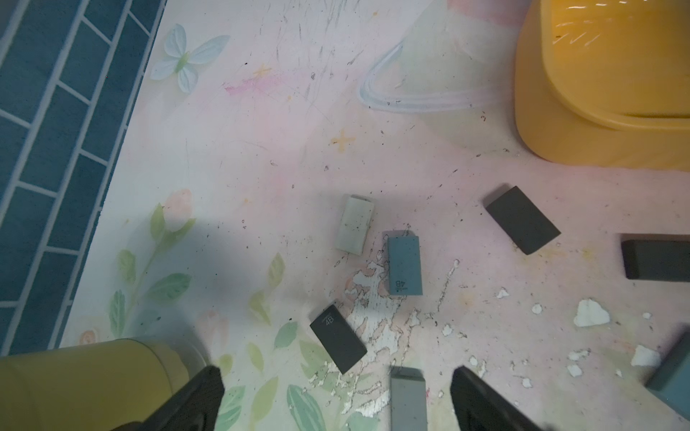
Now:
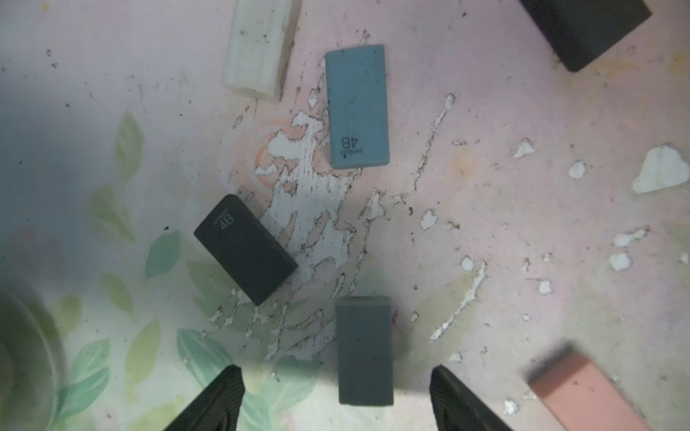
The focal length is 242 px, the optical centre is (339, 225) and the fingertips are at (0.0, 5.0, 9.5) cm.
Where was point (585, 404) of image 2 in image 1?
out of view
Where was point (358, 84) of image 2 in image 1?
[404, 254]
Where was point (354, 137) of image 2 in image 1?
[403, 281]
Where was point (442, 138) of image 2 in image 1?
[453, 283]
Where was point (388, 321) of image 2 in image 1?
[424, 394]
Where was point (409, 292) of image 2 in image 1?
[437, 376]
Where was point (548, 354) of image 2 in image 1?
out of view
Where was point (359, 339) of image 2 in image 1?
[405, 403]
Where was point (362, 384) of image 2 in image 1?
out of view
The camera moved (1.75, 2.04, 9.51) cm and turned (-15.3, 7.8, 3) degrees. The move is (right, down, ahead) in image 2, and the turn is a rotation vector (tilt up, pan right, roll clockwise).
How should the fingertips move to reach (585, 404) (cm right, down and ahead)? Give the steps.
In image 1: out of view, so can't triangulate
Estimated depth ≈ 9.8 cm
Right of the camera ≈ 10.1 cm
Down from the camera ≈ 6.8 cm
Offset = (right, down, depth) - fingertips = (10.1, 6.8, 9.8) - (0.0, 5.0, 9.5) = (10.1, 1.8, 0.3) cm
Would closing now pinch that exact spot? no
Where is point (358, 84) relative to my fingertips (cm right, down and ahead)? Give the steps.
In image 1: (404, 254)
Lens distortion: small, but non-square pixels can throw off triangulation
Estimated depth ≈ 9.8 cm
Right of the camera ≈ 0.8 cm
Down from the camera ≈ -5.4 cm
Offset = (right, down, depth) - fingertips = (0.8, -5.4, 9.8) - (0.0, 5.0, 9.5) = (0.8, -10.4, 0.3) cm
Would closing now pinch that exact spot? no
